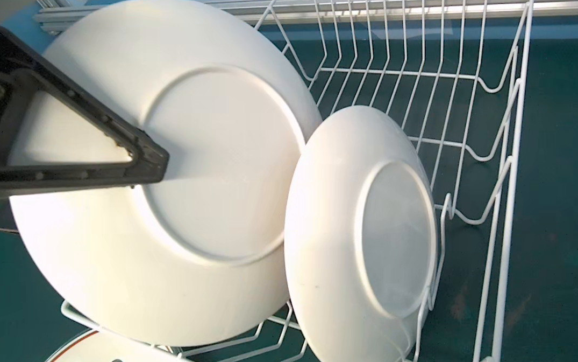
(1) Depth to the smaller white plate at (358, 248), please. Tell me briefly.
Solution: The smaller white plate at (358, 248) sits 23.6 centimetres from the camera.
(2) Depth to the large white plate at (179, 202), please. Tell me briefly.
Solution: The large white plate at (179, 202) sits 20.6 centimetres from the camera.
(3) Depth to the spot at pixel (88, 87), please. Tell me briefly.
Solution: The spot at pixel (88, 87) sits 18.5 centimetres from the camera.
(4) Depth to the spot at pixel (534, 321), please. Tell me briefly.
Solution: The spot at pixel (534, 321) sits 28.8 centimetres from the camera.
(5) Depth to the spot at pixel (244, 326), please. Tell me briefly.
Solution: The spot at pixel (244, 326) sits 24.0 centimetres from the camera.
